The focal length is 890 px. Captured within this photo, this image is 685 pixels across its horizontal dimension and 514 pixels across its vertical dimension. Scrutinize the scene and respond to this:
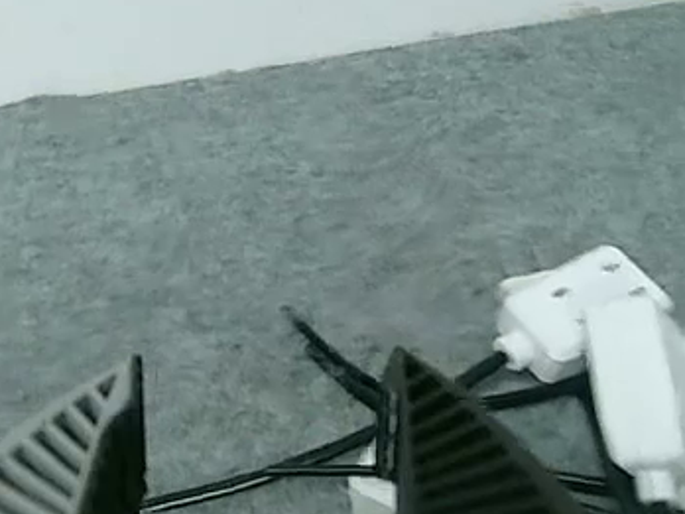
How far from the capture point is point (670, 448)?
28.1 cm

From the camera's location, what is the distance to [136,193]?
1.337 ft

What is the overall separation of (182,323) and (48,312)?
5.8cm

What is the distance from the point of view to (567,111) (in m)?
0.45

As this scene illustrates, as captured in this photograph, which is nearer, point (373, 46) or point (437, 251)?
point (437, 251)

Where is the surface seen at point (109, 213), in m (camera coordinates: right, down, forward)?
(-0.106, -0.020, 0.398)

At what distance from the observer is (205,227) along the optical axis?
0.39m

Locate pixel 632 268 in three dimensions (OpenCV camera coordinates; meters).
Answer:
(0.099, 0.004, 0.328)

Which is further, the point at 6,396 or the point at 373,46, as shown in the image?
the point at 373,46

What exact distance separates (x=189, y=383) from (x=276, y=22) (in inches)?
10.53

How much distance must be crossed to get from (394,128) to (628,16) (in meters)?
0.16

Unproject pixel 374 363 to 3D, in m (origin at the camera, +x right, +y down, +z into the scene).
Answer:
(0.012, 0.039, 0.339)

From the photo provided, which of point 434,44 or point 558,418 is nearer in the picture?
point 558,418

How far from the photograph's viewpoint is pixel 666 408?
0.29 metres

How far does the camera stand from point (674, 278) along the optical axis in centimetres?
37.4

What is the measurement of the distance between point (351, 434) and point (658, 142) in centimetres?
21.6

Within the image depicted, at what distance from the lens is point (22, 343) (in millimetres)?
346

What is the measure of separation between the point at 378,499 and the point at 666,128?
25.4 cm

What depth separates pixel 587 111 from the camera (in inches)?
17.78

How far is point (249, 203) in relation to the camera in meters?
0.40

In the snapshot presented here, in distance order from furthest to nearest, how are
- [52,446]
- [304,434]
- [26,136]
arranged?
1. [26,136]
2. [304,434]
3. [52,446]

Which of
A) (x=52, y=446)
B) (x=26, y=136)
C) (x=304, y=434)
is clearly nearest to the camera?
(x=52, y=446)

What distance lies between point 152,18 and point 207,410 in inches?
10.77
